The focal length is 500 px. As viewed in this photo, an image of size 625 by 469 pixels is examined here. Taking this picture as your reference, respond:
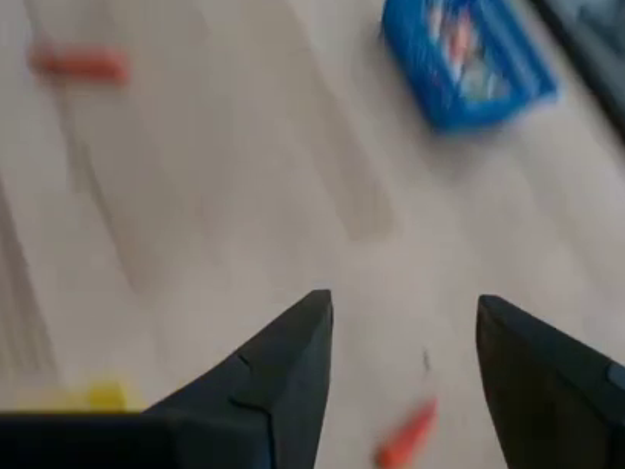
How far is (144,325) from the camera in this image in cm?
28.9

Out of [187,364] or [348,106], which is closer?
[187,364]

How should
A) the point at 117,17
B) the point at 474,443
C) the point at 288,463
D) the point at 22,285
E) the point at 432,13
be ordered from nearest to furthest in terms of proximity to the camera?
the point at 288,463 → the point at 22,285 → the point at 474,443 → the point at 117,17 → the point at 432,13

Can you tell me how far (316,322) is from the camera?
8.7cm

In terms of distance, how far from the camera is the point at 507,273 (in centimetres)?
37.7

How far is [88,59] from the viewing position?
342mm

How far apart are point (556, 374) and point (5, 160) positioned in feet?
1.06

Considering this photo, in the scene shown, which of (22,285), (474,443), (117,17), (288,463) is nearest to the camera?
(288,463)

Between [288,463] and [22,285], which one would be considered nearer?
[288,463]

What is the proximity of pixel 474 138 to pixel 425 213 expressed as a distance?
4.04 inches

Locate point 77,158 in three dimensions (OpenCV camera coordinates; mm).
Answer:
(-143, -47, 318)

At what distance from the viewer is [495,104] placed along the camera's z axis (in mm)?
375

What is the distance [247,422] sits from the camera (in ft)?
0.18

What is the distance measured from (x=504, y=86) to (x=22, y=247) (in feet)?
1.30

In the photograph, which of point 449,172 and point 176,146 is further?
point 449,172

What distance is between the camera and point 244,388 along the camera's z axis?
0.07m

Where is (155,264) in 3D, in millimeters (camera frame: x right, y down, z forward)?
(-92, 18, 305)

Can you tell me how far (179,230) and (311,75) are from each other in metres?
0.17

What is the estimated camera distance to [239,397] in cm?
6.2

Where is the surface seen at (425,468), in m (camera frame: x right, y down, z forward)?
(0.069, 0.143, 0.299)

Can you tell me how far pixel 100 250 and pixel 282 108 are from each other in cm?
16.6

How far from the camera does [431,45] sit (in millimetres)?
380

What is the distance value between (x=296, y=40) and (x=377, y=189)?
0.15m
